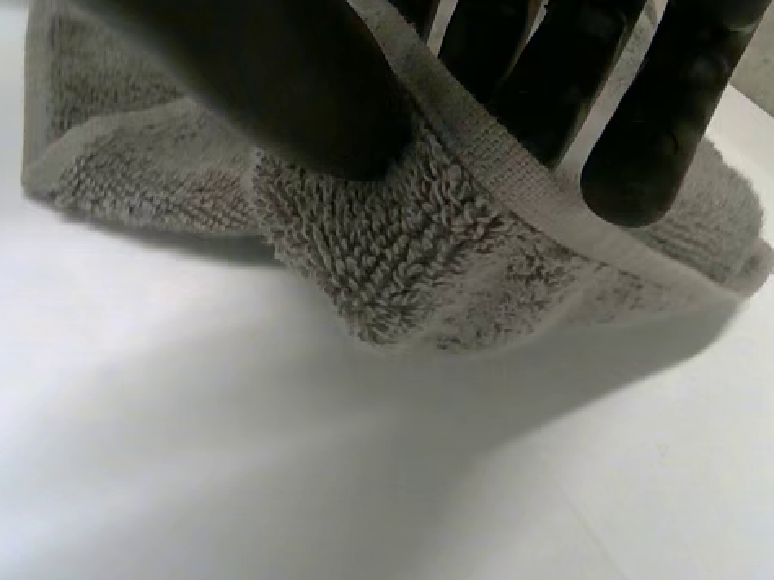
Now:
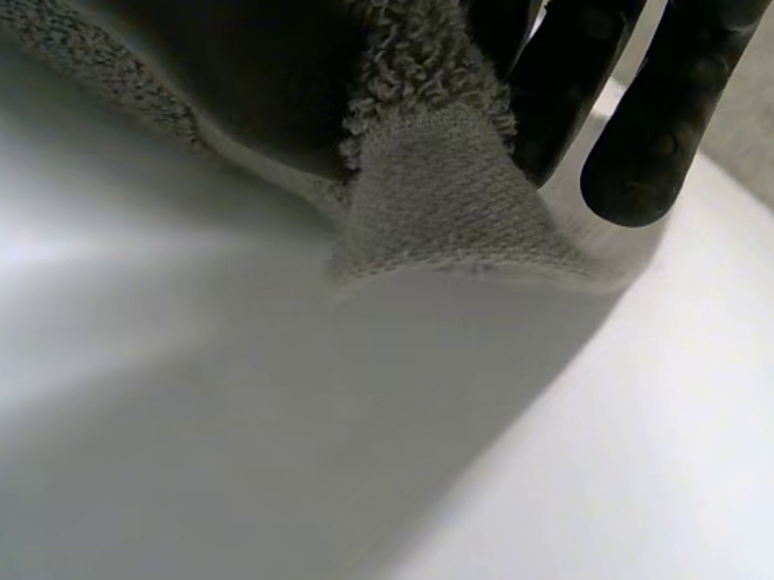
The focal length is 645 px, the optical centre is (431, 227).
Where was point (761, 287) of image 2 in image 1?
out of view
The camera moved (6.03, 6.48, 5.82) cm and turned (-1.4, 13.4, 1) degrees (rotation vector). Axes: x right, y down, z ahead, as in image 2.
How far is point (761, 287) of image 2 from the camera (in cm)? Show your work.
Match in image 1: out of view, so can't triangulate
Depth: about 41.7 cm
